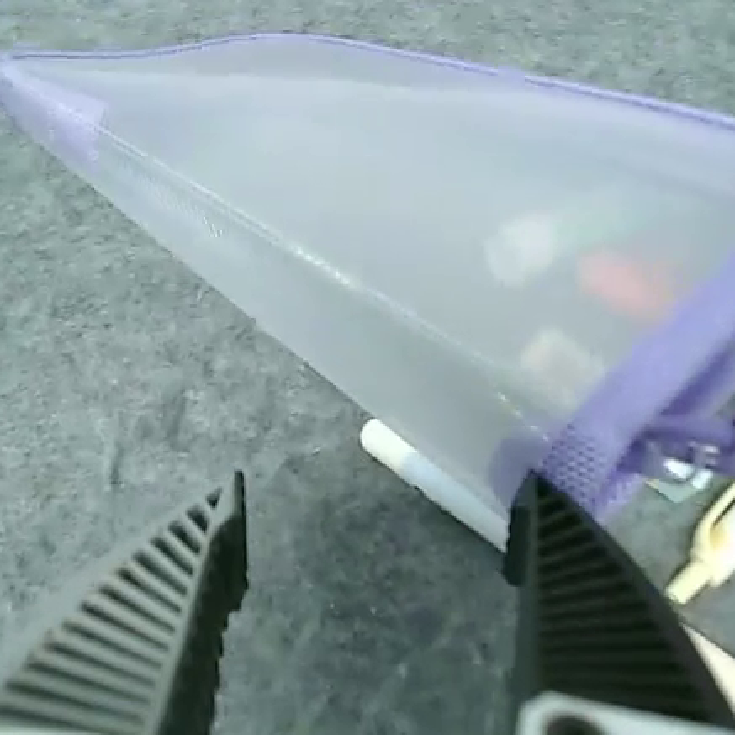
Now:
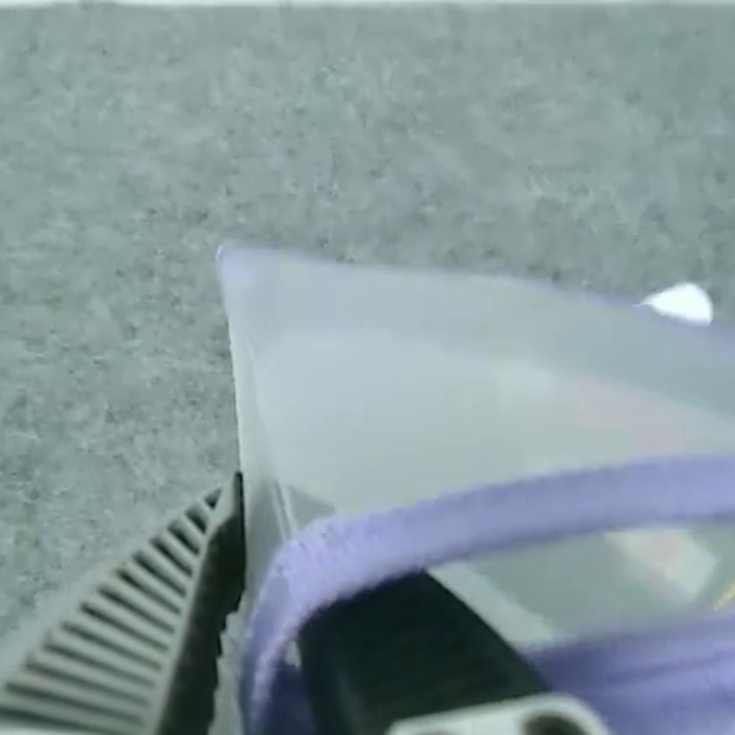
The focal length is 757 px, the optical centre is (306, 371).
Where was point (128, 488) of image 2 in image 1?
[75, 391]
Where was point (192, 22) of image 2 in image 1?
out of view
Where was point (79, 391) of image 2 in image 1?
[18, 284]
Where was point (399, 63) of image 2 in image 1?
out of view
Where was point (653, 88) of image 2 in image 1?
out of view
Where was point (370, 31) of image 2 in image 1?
out of view
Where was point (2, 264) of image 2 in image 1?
out of view
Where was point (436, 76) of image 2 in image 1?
out of view
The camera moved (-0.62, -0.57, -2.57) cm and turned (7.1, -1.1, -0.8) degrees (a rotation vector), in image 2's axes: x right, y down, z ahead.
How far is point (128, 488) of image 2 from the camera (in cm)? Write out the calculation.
Match in image 1: (75, 391)
Lens distortion: small
Without the rotation = (75, 391) rotated by (-7.1, 1.1, 0.8) degrees = (88, 482)
Disparity in x = 88 - 128 = -40 px
Pixels from centre = 88 - 306 = -218 px
Depth = (focal length × move right - pixels from centre × move ahead) / disparity = (757 × (-0.62) - (-218) × (-2.57)) / (-40) = (-469.34 - 560.26) / (-40) = -1029.6 / (-40) = 25.7 cm
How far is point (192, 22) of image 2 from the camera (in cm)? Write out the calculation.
Match in image 1: out of view, so can't triangulate
Depth ≈ 41.8 cm
